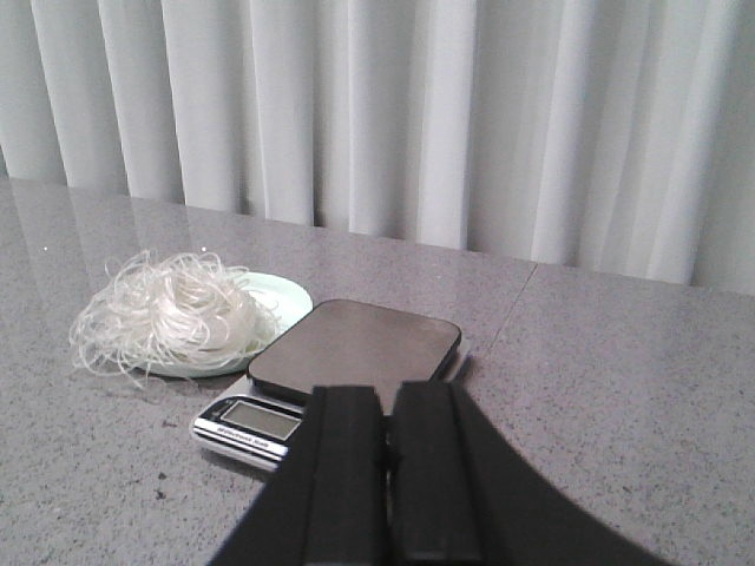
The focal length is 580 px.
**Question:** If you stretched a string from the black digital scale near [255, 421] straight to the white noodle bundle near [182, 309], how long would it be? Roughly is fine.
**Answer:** 5 inches

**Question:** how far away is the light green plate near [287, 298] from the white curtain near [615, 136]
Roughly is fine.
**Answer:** 17 inches

